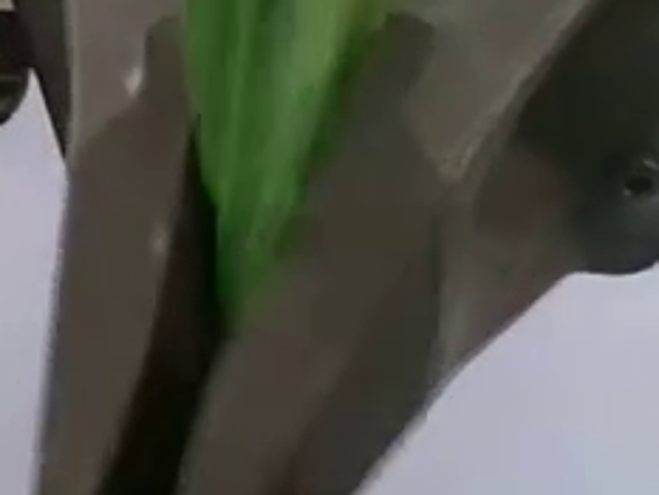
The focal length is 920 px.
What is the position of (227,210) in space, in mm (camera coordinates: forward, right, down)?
(76, -8, -3)

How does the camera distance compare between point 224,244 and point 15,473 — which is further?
point 15,473

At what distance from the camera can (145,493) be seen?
7.0 centimetres

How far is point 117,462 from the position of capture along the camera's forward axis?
0.066m

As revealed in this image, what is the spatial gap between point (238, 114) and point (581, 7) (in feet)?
0.093

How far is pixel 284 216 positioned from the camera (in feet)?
0.243

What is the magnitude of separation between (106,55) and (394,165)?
0.029m

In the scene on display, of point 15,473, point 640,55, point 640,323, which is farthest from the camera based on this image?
point 640,323

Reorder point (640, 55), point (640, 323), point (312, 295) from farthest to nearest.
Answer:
point (640, 323) → point (640, 55) → point (312, 295)

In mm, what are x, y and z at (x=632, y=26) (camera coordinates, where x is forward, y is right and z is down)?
(97, 27, -20)

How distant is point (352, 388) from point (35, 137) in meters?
0.508

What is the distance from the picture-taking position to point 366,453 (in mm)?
73

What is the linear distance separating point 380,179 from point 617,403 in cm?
36.6

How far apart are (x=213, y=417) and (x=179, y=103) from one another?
0.028m

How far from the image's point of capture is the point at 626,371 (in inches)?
17.04

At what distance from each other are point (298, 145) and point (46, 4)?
66 mm

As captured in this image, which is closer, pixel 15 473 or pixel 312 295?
pixel 312 295

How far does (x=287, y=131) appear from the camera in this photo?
0.075m

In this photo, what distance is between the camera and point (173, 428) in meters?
0.072

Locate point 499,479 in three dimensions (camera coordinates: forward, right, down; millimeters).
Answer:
(367, 64, 90)

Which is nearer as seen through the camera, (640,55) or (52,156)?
(640,55)

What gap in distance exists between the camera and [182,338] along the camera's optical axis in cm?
7.2

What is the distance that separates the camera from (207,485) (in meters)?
0.064
